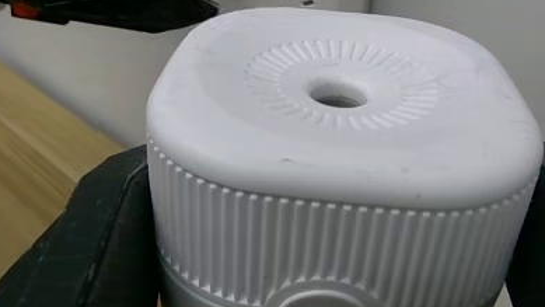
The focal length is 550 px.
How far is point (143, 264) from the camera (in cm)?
7.9
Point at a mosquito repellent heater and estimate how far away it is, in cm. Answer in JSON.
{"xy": [341, 182], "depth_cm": 6.4}
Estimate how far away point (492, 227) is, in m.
0.069
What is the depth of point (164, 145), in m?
0.070
